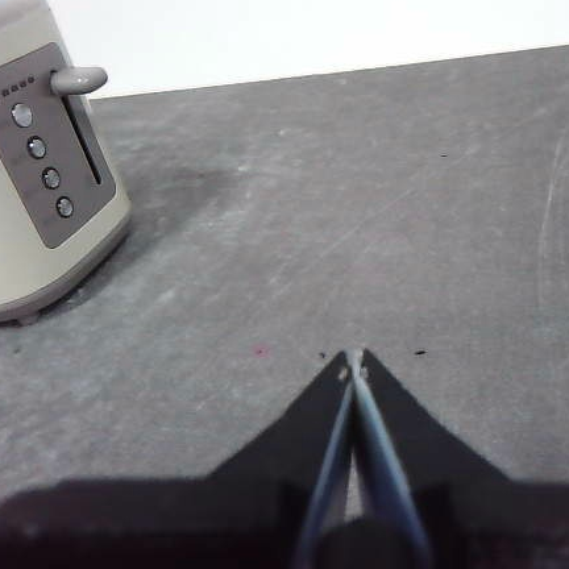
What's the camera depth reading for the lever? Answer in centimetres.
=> I'd say 36.6 cm.
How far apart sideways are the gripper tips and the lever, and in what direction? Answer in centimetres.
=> Should be 16.8 cm left.
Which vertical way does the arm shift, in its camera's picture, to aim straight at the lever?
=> Should be up.
